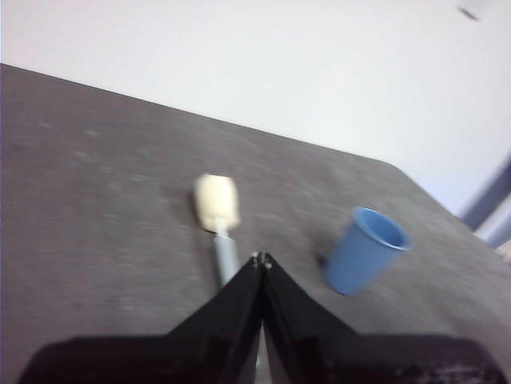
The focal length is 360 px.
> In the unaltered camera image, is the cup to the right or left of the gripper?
right
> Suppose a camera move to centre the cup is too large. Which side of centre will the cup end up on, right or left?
left
